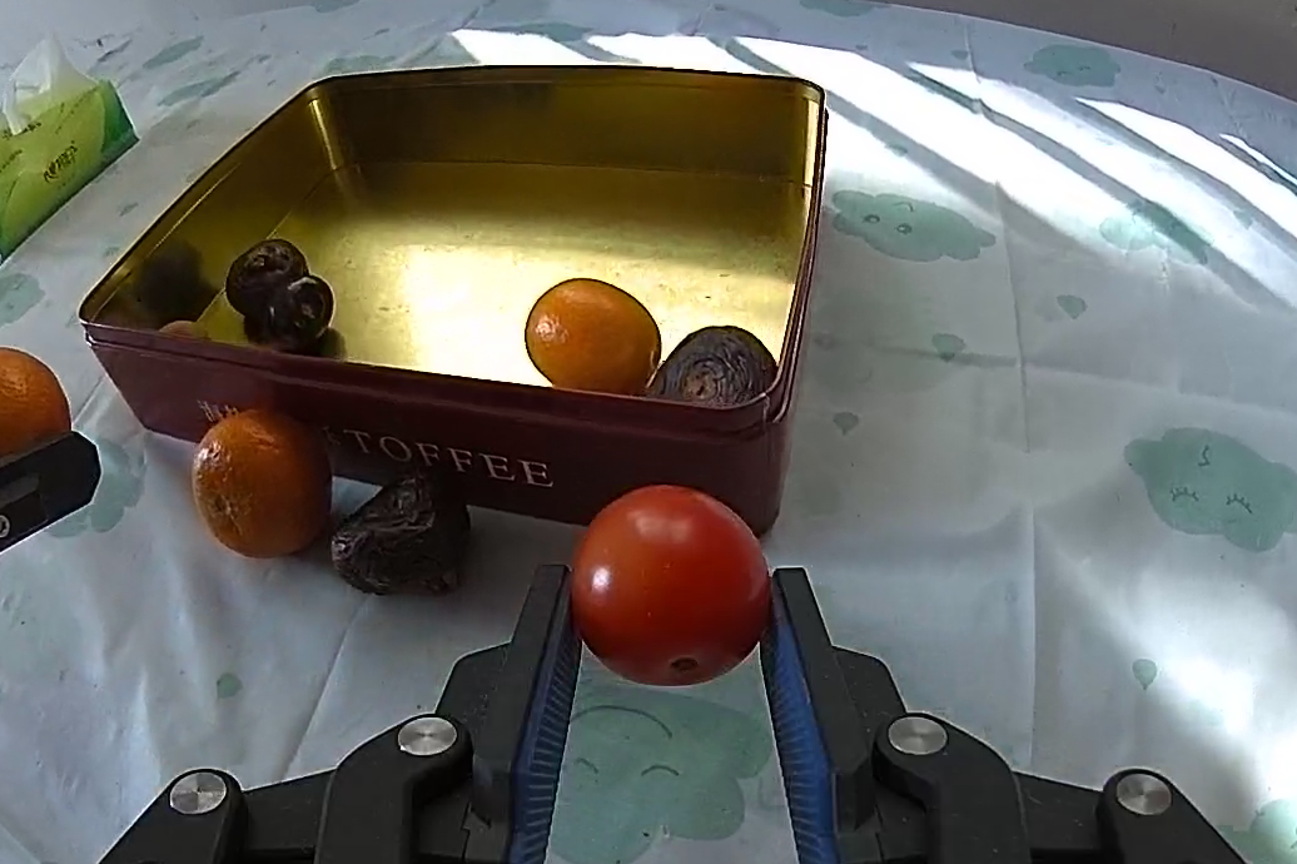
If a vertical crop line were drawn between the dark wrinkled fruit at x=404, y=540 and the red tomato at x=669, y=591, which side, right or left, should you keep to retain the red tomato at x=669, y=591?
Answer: right
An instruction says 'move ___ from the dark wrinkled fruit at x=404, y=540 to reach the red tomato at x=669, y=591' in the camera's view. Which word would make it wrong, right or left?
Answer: left
